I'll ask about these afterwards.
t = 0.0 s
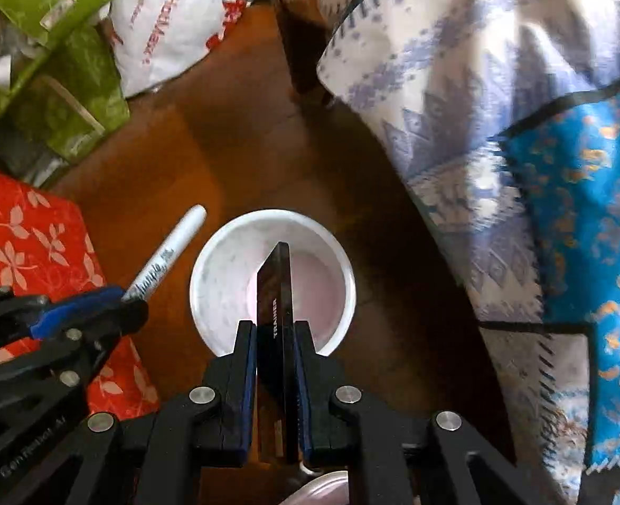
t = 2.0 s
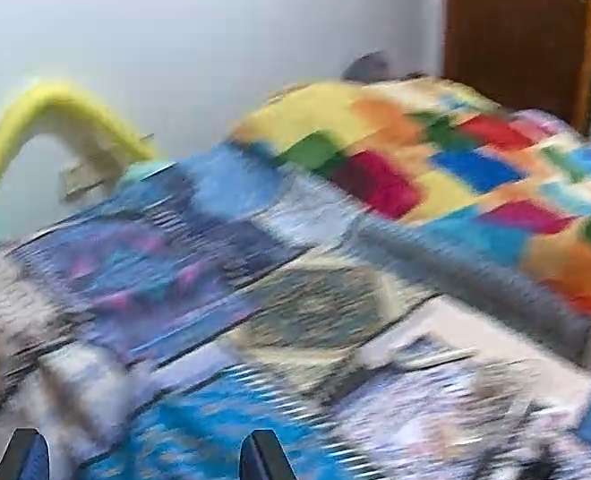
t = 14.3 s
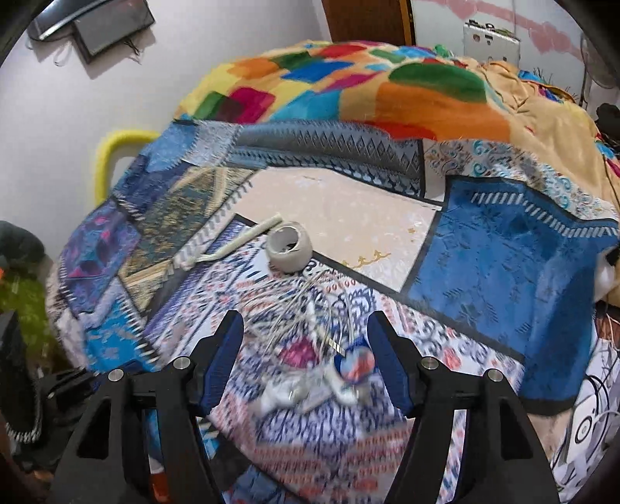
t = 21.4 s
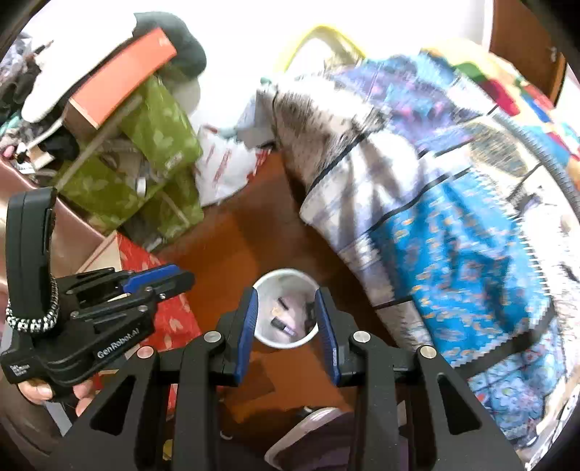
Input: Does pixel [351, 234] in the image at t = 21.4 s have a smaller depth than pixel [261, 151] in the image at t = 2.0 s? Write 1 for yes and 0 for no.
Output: 1
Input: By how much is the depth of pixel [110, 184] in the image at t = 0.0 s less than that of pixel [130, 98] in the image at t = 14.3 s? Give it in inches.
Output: 5.9
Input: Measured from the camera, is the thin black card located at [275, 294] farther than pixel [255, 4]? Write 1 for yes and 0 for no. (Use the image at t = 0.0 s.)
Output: 0
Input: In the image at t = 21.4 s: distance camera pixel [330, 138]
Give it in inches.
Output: 11.4
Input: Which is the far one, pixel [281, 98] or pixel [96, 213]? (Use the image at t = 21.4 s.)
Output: pixel [96, 213]
